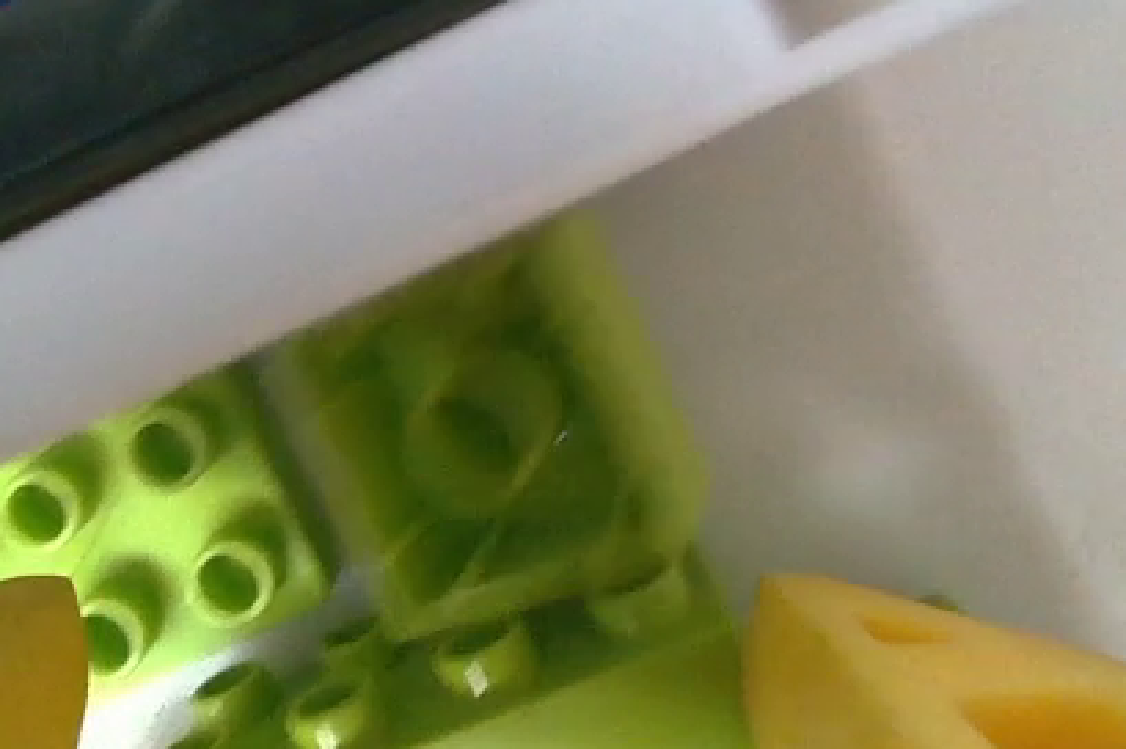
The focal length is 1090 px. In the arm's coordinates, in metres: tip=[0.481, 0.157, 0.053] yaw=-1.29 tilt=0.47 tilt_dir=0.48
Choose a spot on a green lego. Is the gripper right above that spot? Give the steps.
Green lego: pixel (502, 436)
Spot straight below the gripper: (428, 579)
Offset right in the picture ≈ 0.008 m
Offset up in the picture ≈ 0.013 m
Picture right, in the arm's axes = (cos(yaw), sin(yaw)) = (cos(-1.29), sin(-1.29)) = (0.277, -0.961)
Picture up, in the arm's axes = (-sin(yaw), cos(yaw)) = (0.961, 0.277)
Move = offset right × picture right + offset up × picture up = 0.008 × (0.277, -0.961) + 0.013 × (0.961, 0.277) = (0.015, -0.004) m
Target = tip + move = (0.481, 0.157) + (0.015, -0.004) = (0.496, 0.153) m
Length of the move = √(0.015² + (-0.004)²) = 0.016 m
Lined up (within 0.02 m)? 0.016 < 0.02, so yes
